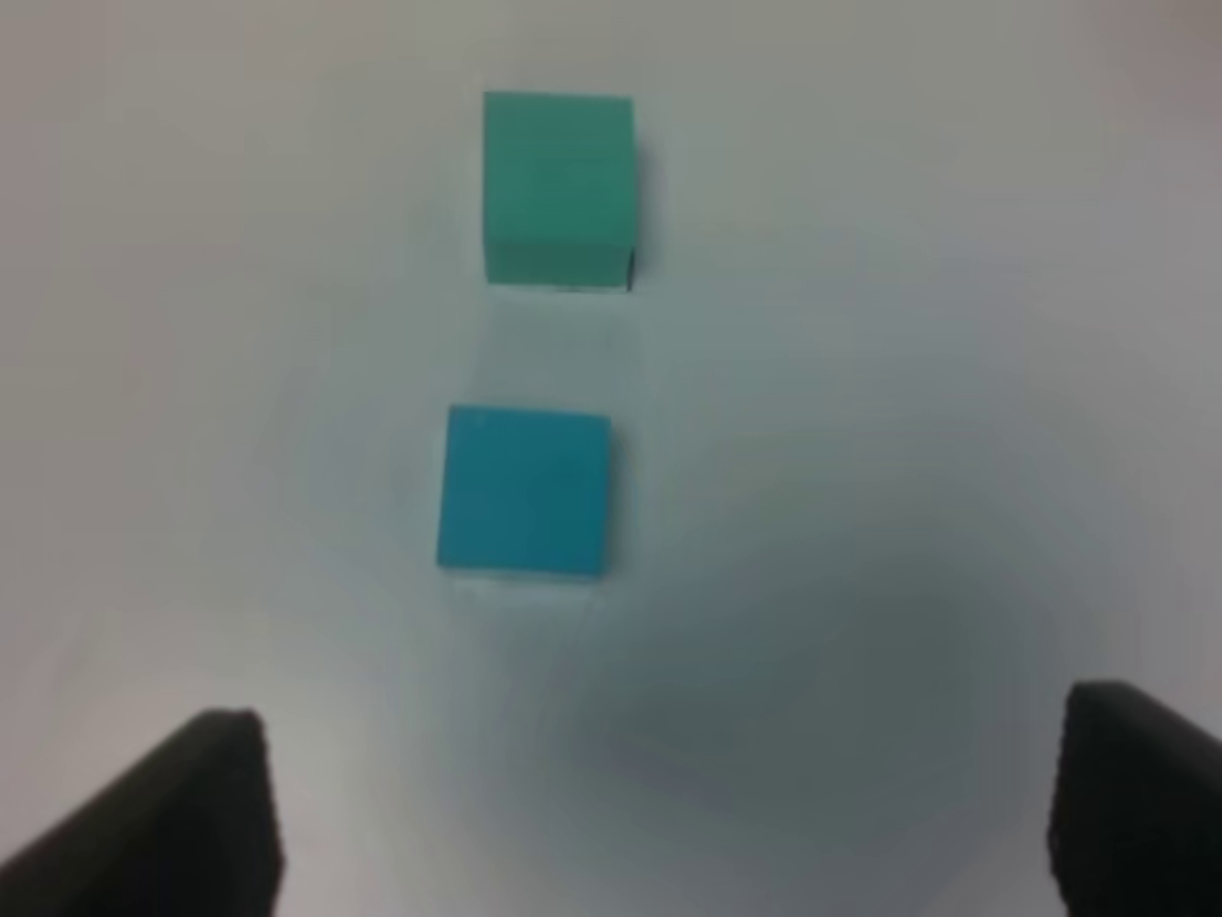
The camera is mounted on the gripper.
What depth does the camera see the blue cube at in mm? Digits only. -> 280
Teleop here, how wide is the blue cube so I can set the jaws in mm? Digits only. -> 40
